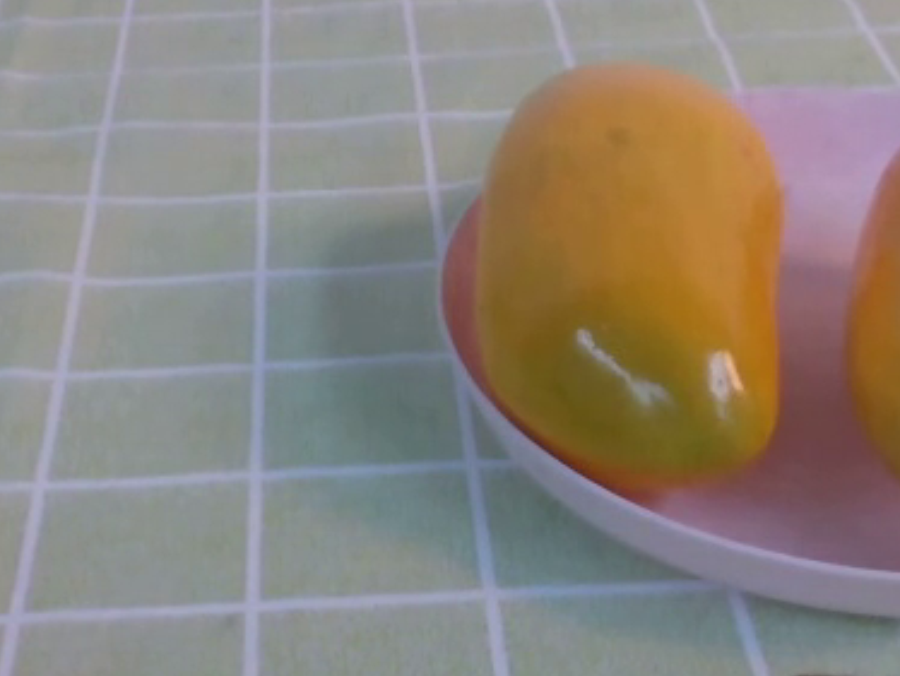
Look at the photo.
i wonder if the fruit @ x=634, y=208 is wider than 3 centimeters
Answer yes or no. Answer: Yes.
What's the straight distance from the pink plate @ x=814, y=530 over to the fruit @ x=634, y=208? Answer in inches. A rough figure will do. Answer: 3 inches.
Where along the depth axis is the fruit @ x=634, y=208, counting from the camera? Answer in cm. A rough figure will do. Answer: 29 centimeters.
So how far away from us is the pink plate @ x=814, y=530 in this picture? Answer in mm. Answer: 294 millimeters.
